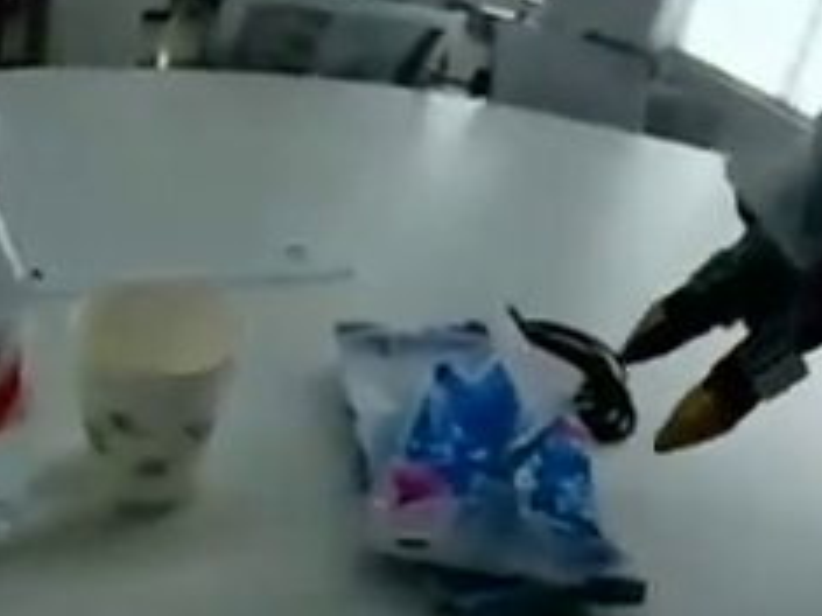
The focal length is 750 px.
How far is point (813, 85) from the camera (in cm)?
219.0
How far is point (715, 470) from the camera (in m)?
0.44
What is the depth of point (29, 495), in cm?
31.8
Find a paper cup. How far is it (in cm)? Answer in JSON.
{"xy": [155, 337], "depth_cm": 30.2}
